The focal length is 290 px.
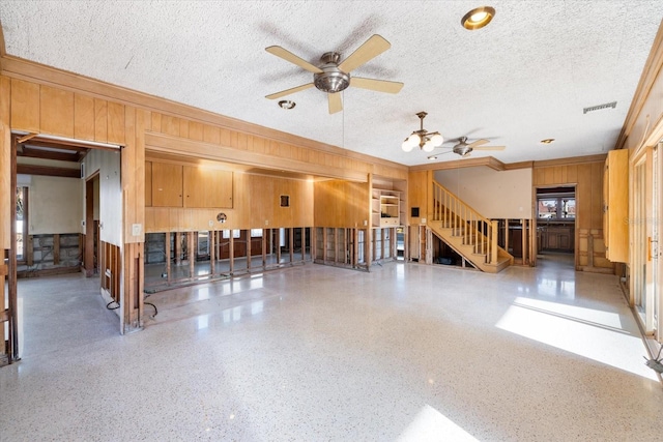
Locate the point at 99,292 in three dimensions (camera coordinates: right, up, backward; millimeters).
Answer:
(-4023, -1242, -4977)

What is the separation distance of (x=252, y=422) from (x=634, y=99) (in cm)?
513

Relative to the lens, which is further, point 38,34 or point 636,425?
point 38,34

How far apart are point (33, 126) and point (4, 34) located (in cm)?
76

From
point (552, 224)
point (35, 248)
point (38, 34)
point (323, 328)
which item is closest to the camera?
point (38, 34)

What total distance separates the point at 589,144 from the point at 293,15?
21.2 feet

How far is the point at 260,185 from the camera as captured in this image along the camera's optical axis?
274 inches

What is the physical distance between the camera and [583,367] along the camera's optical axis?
8.23 feet

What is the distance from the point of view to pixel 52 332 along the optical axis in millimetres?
3256

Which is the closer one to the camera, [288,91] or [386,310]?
[288,91]

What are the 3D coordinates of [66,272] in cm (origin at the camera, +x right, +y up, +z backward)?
(-598, -117, -647)

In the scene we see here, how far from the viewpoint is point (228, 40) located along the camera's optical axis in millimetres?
2277

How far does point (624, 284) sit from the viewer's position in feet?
17.1

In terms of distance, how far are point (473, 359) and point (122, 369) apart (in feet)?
10.3

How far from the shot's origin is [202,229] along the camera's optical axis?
601 cm

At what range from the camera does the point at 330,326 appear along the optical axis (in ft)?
11.3

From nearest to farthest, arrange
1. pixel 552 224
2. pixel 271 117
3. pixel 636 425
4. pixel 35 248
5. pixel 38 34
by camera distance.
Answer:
pixel 636 425 → pixel 38 34 → pixel 271 117 → pixel 35 248 → pixel 552 224

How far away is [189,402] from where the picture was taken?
205 centimetres

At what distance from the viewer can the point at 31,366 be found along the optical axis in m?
2.53

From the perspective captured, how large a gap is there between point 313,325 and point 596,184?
24.7 ft

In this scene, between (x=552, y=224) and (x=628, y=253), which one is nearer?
(x=628, y=253)

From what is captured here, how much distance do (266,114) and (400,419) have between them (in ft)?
12.0

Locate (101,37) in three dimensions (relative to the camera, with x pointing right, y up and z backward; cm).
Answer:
(-180, 143, -224)
